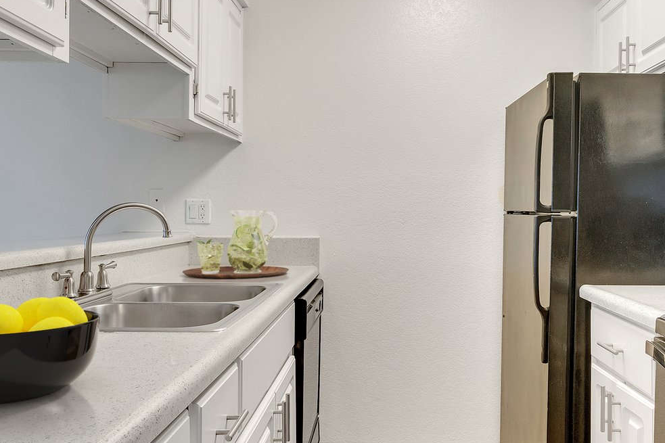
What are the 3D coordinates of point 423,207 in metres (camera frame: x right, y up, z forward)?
(0.43, 0.06, 3.11)

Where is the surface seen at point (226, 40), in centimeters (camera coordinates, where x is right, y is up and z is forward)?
(-43, 75, 284)

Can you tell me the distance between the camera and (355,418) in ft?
10.3

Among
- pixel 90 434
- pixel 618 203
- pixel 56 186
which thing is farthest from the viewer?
pixel 56 186

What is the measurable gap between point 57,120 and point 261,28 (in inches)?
39.5

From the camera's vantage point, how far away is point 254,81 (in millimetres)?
3177

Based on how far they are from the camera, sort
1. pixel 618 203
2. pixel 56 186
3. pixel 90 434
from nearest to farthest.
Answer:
pixel 90 434 → pixel 618 203 → pixel 56 186

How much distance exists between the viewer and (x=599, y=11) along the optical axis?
9.79ft

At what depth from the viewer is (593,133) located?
2255mm

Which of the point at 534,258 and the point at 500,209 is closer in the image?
the point at 534,258

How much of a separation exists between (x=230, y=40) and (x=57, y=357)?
2.25m

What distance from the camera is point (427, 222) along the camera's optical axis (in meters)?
3.11

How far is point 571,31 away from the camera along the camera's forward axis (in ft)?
10.0

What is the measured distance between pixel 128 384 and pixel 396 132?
232 centimetres

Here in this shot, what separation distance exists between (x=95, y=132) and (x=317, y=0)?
1186 mm

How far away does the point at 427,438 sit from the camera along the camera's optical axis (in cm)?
311

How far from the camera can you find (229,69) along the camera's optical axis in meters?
2.90

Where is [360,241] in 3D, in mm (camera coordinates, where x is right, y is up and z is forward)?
(141, -98, 3136)

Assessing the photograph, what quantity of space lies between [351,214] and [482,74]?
0.89 m

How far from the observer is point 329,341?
315 cm

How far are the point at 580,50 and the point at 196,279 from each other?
2015mm

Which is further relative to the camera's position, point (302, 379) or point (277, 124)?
point (277, 124)
